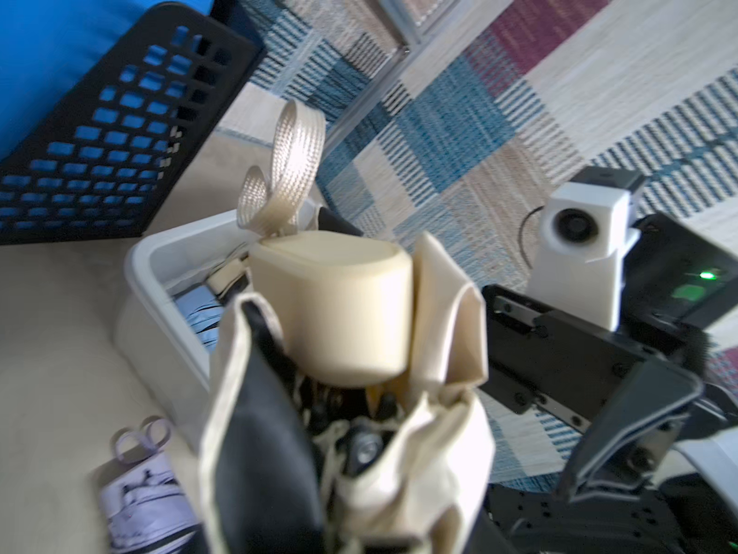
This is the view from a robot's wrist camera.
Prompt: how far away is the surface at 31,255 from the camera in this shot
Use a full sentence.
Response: The depth of the surface at 31,255 is 28.8 centimetres.

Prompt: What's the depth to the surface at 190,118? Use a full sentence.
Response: The surface at 190,118 has a depth from the camera of 27.4 centimetres.

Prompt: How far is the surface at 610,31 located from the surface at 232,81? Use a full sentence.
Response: distance from the surface at 610,31 to the surface at 232,81 is roughly 64.2 centimetres

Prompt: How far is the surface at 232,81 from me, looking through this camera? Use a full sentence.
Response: Along the camera's viewing axis, the surface at 232,81 is 26.3 centimetres out.

